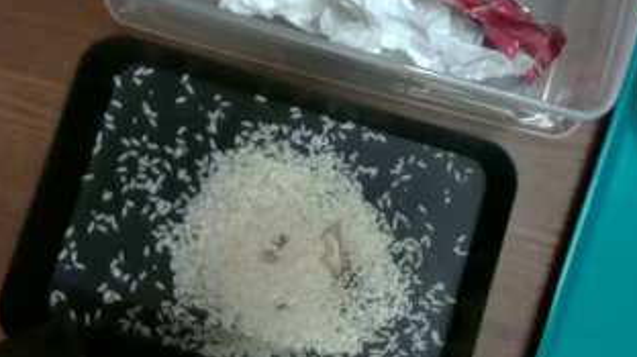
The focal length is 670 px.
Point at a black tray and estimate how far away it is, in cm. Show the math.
Location: (125, 353)
Endpoints: (39, 179), (483, 310)
Size in the image = √((483 - 39)² + (310 - 179)²) = 463 px
True size ≈ 28.9 cm
Depth = focal length · true size / size in the image = 670 · 28.9 / 463 = 41.8 cm
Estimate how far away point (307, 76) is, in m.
0.43
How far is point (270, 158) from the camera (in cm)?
42.6
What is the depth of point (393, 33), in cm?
37.9
